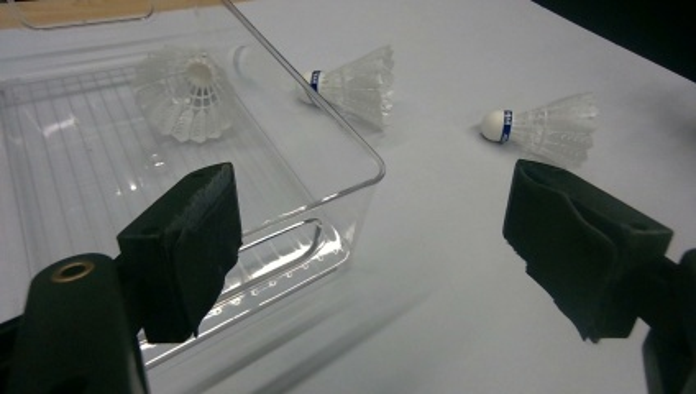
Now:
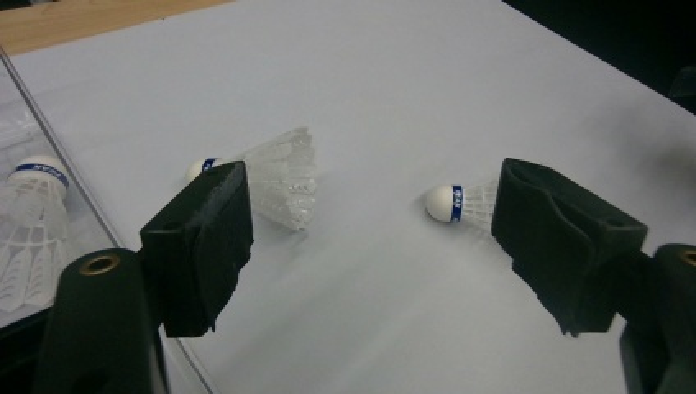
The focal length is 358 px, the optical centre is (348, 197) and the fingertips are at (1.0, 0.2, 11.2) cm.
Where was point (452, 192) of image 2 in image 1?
[503, 115]
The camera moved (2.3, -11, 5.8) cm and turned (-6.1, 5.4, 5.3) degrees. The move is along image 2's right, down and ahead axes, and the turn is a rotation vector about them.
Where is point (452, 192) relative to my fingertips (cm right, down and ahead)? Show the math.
In image 1: (503, 115)
Lens distortion: small
Corrected for the turn = (503, 115) rotated by (6.1, -5.4, -5.3) degrees = (459, 65)
Disparity in y = 65 - 192 = -127 px
Pixels from centre = 65 - 197 = -132 px
Depth = (focal length * move down - pixels from centre * move ahead) / disparity = (358 * (-11) - (-132) * 5.8) / (-127) = (-3938 - (-765.6)) / (-127) = -3172.4 / (-127) = 25.0 cm
Right of the camera = (x - centre x) * depth / focal length = (452 - 348) * 25.0 / 358 = 7.3 cm
Down from the camera = (y - centre y) * depth / focal length = (192 - 197) * 25.0 / 358 = -0.3 cm
From the fingertips = (right, down, depth) - fingertips = (7.3, -0.3, 25.0) - (1.0, 0.2, 11.2) = (6.3, -0.5, 13.8) cm
Between the fingers? no
